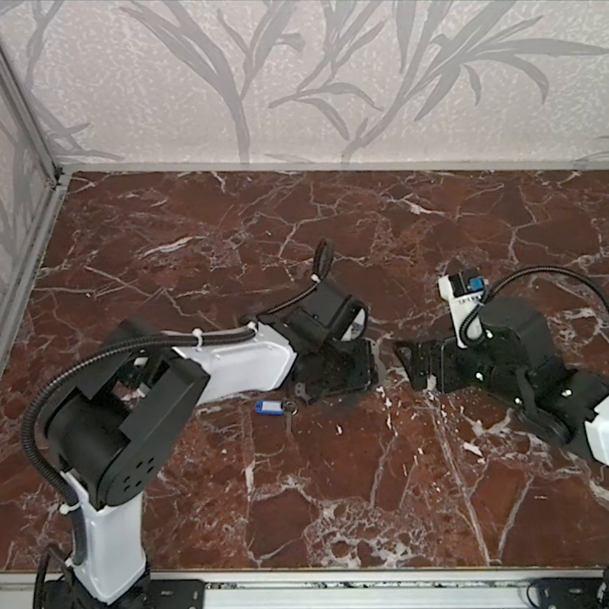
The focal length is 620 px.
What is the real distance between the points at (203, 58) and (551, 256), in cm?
70.6
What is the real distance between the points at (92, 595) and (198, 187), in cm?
74.6
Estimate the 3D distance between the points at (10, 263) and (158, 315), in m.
0.331
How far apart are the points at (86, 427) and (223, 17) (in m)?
0.735
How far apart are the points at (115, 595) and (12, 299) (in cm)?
62.9
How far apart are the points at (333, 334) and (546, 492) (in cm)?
37.4
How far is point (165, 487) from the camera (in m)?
0.851
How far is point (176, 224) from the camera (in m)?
1.151
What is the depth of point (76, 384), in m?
0.518
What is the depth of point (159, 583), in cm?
76.7
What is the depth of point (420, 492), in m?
0.846
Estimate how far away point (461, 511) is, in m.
0.833
